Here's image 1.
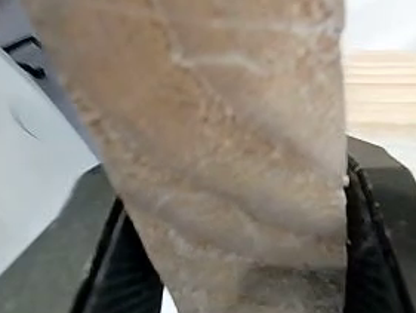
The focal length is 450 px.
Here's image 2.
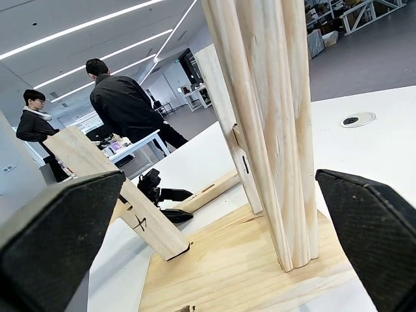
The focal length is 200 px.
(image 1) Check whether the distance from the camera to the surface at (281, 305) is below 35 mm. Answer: no
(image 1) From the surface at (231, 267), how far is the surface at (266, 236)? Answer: The straight-line distance between the surface at (231, 267) and the surface at (266, 236) is 8 mm.
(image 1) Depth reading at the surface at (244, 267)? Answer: From where the picture was taken, the surface at (244, 267) is about 69 mm away.
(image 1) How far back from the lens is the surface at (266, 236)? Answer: Looking through the camera, the surface at (266, 236) is about 65 mm away.
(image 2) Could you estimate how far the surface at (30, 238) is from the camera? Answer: From the lens, the surface at (30, 238) is about 48 mm away.
